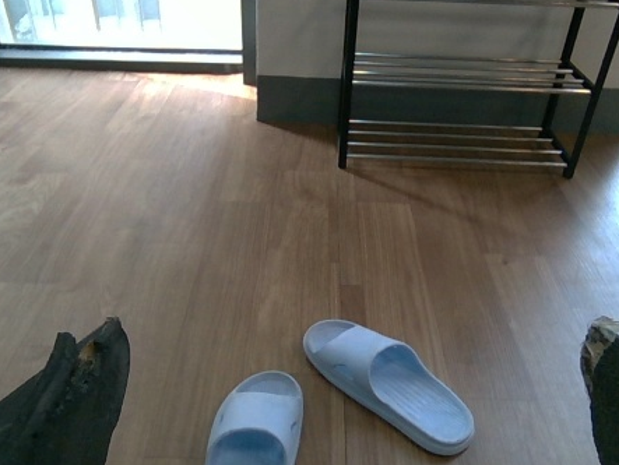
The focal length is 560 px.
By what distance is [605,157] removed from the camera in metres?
1.257

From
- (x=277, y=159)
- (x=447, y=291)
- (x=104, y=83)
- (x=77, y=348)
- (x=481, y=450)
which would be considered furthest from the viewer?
(x=104, y=83)

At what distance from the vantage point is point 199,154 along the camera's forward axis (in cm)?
124.4

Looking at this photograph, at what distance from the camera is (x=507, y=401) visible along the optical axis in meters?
0.712

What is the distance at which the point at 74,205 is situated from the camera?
106.0cm

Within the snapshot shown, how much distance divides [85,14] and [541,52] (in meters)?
1.407

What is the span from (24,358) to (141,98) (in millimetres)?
964

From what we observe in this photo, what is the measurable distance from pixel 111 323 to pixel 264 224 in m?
0.918

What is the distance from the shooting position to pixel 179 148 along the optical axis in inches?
50.02

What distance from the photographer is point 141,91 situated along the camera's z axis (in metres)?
1.583

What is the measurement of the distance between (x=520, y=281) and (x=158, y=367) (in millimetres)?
566

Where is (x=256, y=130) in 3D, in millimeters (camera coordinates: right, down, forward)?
(-129, -249, 1354)

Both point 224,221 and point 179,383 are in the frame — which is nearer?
point 179,383

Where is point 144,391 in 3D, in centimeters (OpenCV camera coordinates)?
(-20.8, 20.1, 70.4)

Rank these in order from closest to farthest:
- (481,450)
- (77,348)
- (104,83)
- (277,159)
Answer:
(77,348) < (481,450) < (277,159) < (104,83)

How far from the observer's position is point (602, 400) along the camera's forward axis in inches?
3.63

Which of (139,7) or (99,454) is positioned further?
(139,7)

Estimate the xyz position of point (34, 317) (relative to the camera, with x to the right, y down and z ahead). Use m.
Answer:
(-0.400, 0.124, 0.803)

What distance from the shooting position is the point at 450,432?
63.7 centimetres

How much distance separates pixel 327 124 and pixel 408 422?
895 mm

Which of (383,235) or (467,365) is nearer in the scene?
(467,365)

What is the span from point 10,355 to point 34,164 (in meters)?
0.599

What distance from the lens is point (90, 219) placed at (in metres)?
1.022
